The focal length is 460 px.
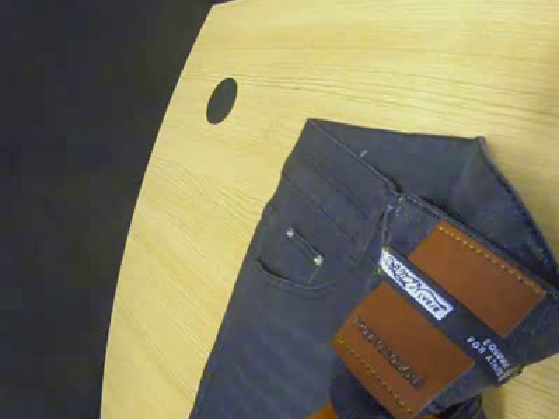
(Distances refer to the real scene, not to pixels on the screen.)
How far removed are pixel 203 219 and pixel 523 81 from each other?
32.1cm

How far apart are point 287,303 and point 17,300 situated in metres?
0.47

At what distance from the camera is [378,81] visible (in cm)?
30.2

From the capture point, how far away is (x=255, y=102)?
0.42 m

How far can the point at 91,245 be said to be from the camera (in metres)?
0.60

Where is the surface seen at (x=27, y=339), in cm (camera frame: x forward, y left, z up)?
(58.3, 39.5, -21.6)

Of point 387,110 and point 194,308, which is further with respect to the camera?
point 194,308

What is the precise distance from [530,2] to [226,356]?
0.38 metres

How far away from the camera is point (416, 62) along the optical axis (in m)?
0.28

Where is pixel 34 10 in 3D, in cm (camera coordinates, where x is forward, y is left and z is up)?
(43.5, 31.0, 26.7)

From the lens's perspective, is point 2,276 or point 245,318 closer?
point 245,318

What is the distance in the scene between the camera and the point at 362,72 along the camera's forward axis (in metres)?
0.32

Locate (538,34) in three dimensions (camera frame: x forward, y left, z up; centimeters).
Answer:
(21.1, -14.5, 11.9)

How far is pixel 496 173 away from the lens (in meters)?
0.21

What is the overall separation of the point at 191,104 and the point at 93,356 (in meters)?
0.47

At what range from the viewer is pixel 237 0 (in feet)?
1.72

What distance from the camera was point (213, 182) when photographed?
1.444 feet

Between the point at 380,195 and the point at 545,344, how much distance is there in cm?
17.6

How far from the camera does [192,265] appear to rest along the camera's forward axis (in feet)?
1.44

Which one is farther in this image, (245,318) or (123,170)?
(123,170)

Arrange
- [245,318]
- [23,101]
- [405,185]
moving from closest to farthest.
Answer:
[405,185]
[245,318]
[23,101]

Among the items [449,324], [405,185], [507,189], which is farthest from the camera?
[405,185]

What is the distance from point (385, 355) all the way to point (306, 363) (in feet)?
0.57
